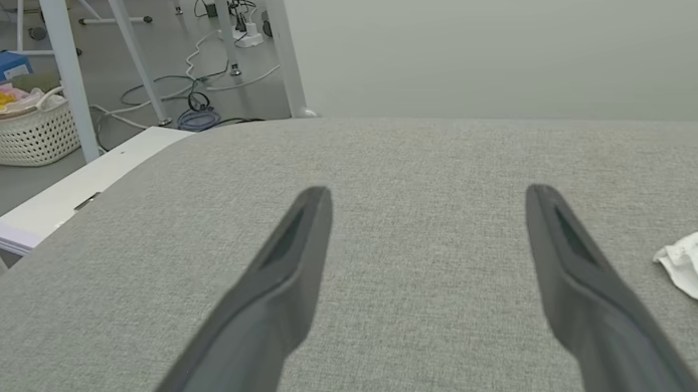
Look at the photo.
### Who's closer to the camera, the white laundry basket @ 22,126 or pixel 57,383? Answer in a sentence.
It's pixel 57,383.

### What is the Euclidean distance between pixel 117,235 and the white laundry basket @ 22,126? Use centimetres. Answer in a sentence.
My estimate is 105.0 centimetres.

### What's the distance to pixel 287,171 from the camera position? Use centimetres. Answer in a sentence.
I'd estimate 38.9 centimetres.

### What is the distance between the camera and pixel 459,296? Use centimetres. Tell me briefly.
About 24.9 centimetres.

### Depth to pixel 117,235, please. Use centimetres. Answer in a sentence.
It's about 36.3 centimetres away.

